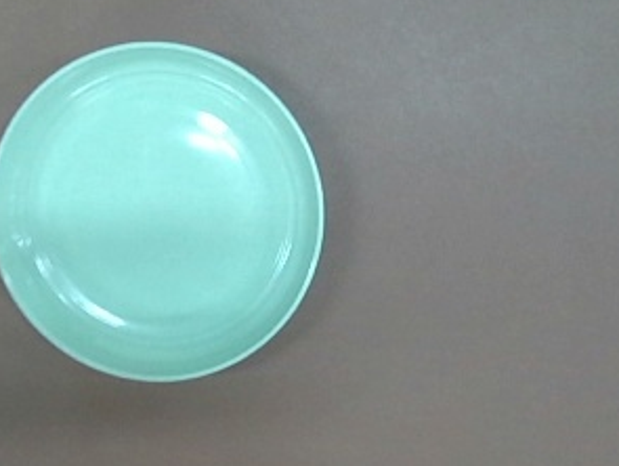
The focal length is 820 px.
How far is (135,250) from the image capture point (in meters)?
0.498

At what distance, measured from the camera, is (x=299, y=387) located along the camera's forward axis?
51.7 cm

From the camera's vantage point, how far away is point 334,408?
20.45 inches

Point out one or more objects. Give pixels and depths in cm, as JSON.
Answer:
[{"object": "mint plate", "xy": [158, 210], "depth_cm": 49.7}]

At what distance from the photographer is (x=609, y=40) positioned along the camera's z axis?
503 mm

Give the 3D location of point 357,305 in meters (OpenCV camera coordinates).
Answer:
(0.030, 0.046, 0.513)

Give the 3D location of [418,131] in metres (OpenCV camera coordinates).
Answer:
(0.064, -0.059, 0.503)

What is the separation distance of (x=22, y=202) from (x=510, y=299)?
0.308m

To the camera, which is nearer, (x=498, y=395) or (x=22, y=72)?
(x=22, y=72)

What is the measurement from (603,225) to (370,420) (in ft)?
0.616

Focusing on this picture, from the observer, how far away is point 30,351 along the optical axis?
1.663 ft

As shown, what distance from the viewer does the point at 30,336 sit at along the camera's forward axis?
50.6cm

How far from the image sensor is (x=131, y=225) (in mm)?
497

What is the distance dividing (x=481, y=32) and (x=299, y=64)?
0.353 ft

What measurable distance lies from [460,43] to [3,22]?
26.9 centimetres

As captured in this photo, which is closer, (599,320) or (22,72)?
(22,72)

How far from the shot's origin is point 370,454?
52.4cm
